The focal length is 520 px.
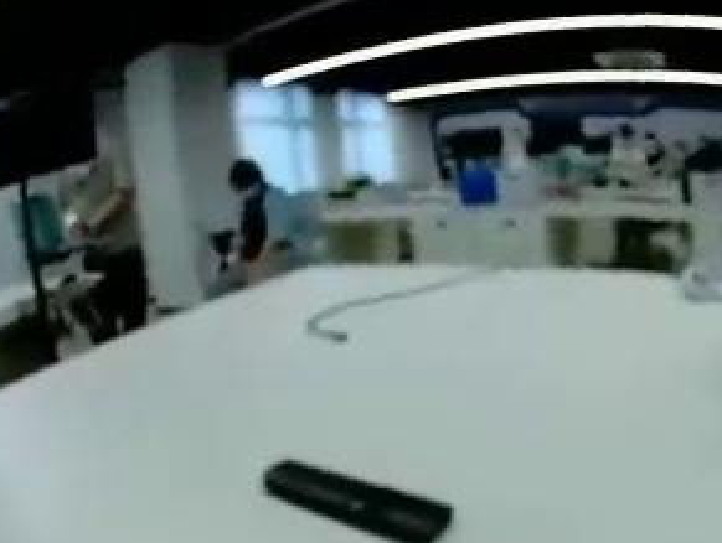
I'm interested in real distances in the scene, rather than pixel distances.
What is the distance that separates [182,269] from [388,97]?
3.18m

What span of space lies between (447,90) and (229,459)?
5483 millimetres

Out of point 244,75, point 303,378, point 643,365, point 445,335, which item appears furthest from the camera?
point 244,75

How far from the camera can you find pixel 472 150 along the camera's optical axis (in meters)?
5.31

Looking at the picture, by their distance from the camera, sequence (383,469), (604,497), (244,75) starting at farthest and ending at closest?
(244,75), (383,469), (604,497)

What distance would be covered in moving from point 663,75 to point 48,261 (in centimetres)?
527.7

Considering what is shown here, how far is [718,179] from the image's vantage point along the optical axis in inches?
103.68

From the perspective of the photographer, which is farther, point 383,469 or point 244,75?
point 244,75

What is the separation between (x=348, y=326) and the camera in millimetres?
819

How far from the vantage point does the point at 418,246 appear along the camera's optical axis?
9.612ft

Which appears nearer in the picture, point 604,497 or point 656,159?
point 604,497

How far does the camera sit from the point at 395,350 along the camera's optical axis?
2.195 feet

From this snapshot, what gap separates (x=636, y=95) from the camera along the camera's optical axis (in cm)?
455.5

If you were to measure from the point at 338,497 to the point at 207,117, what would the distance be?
382.9 cm

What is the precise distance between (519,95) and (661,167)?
66.00 inches

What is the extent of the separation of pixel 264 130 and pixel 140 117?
1.45 metres

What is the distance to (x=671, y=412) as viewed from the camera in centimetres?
41.4

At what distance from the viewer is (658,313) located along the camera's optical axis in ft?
2.34

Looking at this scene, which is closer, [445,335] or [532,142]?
[445,335]

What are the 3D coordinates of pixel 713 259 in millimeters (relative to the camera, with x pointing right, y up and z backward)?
(1657, 137, -2097)

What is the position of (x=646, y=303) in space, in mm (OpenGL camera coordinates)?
(467, -36, -774)

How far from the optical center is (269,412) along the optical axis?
522 mm

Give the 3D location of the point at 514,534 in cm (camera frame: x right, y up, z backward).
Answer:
(9.9, -16.4, -29.2)
